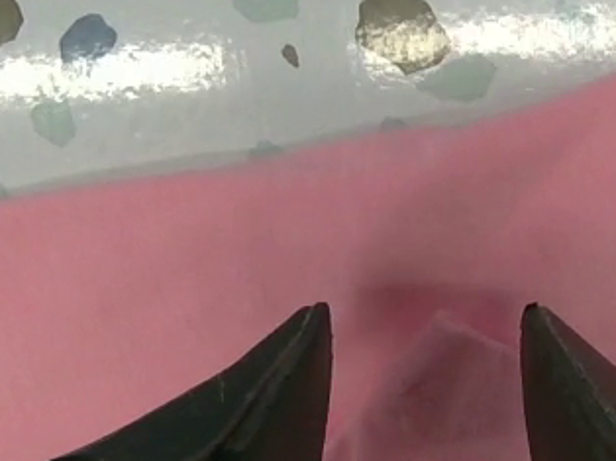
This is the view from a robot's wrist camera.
**Question:** Depth reading at pixel (163, 383)?
[A] 7.5 inches
[B] 4.2 inches
[C] 2.4 inches
[D] 1.3 inches
**Answer:** A

**Question:** what's the real distance pixel (163, 383) to pixel (271, 69)
[A] 3.1 inches
[B] 2.1 inches
[C] 4.4 inches
[D] 6.4 inches
**Answer:** A

**Question:** I need to know: is pixel (518, 348) over 3 inches from the camera?
[A] Yes
[B] No
**Answer:** A

